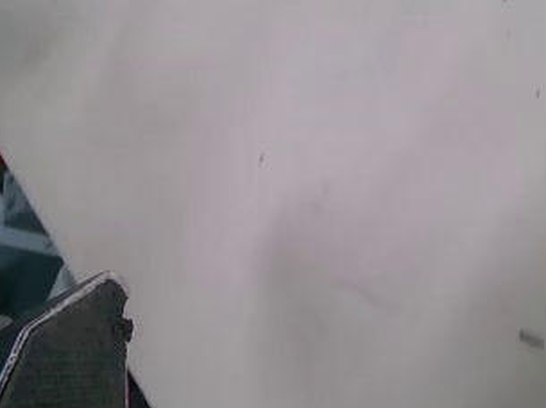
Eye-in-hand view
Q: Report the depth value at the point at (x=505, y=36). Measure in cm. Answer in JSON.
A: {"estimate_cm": 13.8}
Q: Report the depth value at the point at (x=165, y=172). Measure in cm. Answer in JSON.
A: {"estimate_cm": 17.1}
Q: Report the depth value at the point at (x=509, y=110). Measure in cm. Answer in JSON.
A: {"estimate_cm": 13.1}
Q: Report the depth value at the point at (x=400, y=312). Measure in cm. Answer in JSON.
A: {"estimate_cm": 12.7}
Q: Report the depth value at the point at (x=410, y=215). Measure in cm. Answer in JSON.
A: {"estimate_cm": 13.4}
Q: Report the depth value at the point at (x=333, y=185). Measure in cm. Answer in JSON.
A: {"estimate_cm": 14.5}
